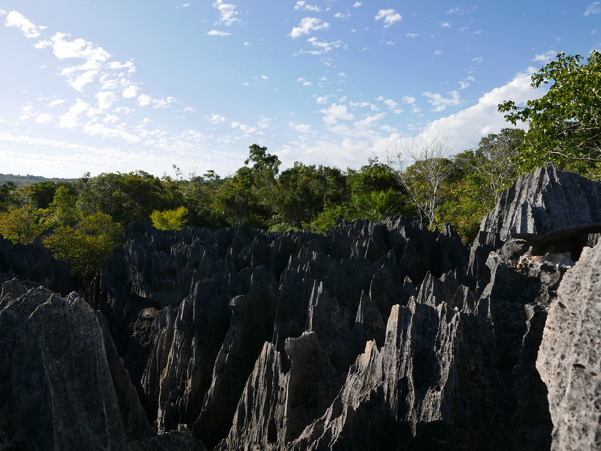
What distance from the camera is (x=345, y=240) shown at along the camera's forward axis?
15148 millimetres

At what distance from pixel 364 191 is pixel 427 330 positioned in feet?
86.6

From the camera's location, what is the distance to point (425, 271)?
12.2m

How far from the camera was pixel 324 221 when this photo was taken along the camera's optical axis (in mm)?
28953

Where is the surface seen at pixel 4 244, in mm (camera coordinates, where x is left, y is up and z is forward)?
(12014, -787, 15492)

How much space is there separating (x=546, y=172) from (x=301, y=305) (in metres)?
5.21

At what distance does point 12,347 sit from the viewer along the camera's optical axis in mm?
3582

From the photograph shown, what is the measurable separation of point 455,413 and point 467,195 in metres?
20.8

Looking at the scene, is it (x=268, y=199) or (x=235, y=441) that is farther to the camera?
(x=268, y=199)

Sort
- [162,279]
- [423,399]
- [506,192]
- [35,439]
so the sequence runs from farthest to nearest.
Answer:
[162,279] → [506,192] → [423,399] → [35,439]

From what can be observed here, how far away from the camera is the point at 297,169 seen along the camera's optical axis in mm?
41656

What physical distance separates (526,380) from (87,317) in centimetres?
450

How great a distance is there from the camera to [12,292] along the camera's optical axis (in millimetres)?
6316

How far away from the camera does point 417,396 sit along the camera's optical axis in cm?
397

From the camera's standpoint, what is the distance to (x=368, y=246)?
13.3m

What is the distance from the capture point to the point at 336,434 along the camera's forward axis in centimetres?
388

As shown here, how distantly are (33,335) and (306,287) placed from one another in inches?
220

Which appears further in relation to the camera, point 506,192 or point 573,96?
point 573,96

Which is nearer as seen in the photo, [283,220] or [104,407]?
[104,407]

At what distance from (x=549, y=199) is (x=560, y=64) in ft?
31.8

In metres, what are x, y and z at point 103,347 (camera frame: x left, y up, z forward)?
(2.13, -1.32, 4.11)

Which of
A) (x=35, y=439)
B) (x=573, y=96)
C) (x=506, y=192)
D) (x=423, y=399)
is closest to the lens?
(x=35, y=439)

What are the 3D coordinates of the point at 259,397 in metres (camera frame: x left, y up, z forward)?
(0.64, -2.71, 6.00)
